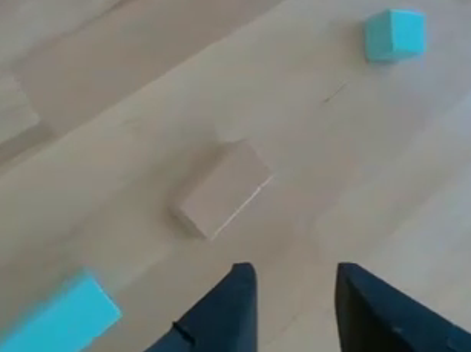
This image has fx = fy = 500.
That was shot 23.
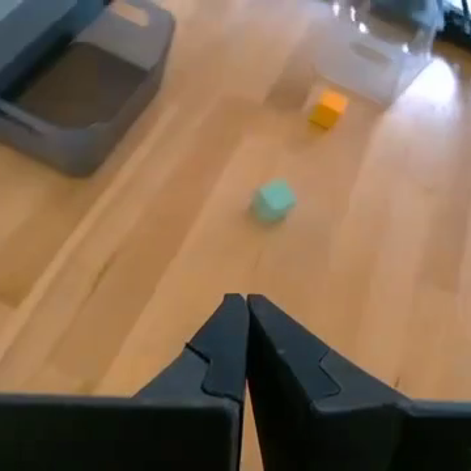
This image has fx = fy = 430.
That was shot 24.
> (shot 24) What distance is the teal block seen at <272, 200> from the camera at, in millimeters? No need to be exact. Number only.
429
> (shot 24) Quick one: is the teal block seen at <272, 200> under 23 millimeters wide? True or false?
false
